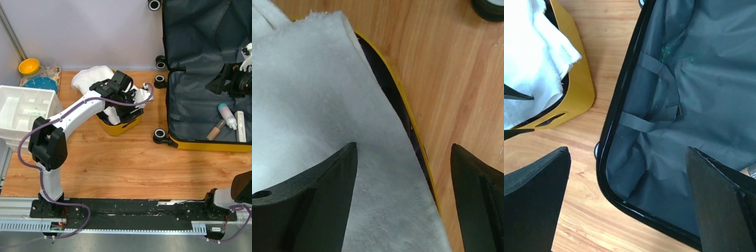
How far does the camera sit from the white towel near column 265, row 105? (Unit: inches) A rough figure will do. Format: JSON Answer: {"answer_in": 5}
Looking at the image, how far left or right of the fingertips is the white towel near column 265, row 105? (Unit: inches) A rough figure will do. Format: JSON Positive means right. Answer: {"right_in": -3}
